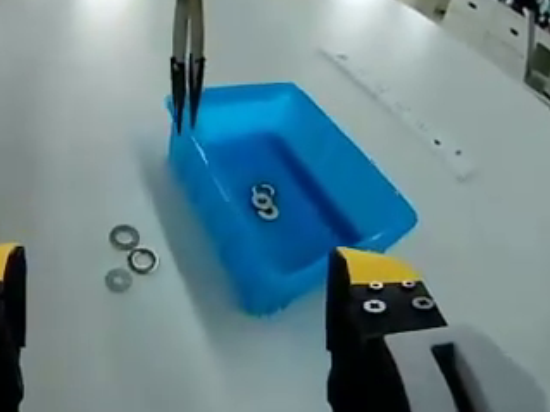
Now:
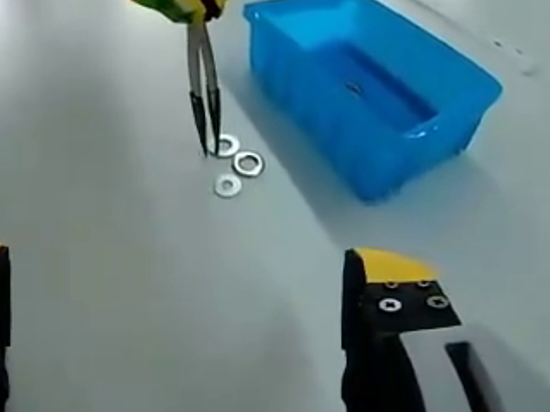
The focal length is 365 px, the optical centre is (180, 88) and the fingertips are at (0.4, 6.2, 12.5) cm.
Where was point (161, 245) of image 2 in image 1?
[51, 327]
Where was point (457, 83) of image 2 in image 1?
[374, 204]
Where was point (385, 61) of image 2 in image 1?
[308, 161]
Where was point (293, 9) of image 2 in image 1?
[221, 101]
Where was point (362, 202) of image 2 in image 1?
[250, 315]
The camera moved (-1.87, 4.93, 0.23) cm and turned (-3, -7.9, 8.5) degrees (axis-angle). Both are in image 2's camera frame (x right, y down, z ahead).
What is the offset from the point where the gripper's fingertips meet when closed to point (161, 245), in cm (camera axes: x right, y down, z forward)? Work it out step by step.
In image 1: (51, 327)
Lens distortion: too large to triangulate
Depth by eye ≈ 16.9 cm
Right of the camera ≈ -0.9 cm
Down from the camera ≈ 7.8 cm
Offset = (right, down, depth) - fingertips = (-0.9, 7.8, 16.9) - (0.4, 6.2, 12.5) = (-1.3, 1.6, 4.4) cm
Is that point where the fingertips would close? no
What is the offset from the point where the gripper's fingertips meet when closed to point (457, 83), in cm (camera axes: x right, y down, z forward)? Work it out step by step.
In image 1: (374, 204)
Lens distortion: too large to triangulate
Depth by eye ≈ 20.3 cm
Right of the camera ≈ 19.6 cm
Down from the camera ≈ -0.4 cm
Offset = (right, down, depth) - fingertips = (19.6, -0.4, 20.3) - (0.4, 6.2, 12.5) = (19.2, -6.6, 7.8) cm
Is that point where the fingertips would close? no
